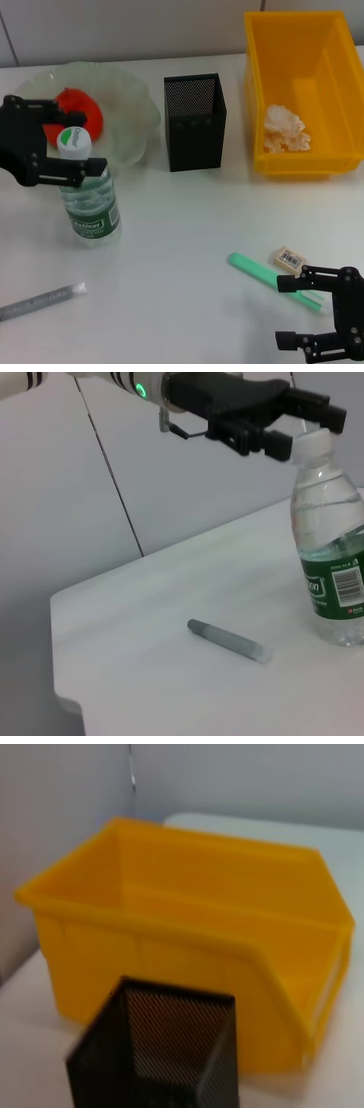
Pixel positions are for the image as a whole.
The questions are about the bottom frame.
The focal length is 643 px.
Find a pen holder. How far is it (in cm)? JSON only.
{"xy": [158, 1061], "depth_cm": 40.5}
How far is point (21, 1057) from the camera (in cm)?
48.3
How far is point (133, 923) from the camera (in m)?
0.421
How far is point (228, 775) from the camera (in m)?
0.869
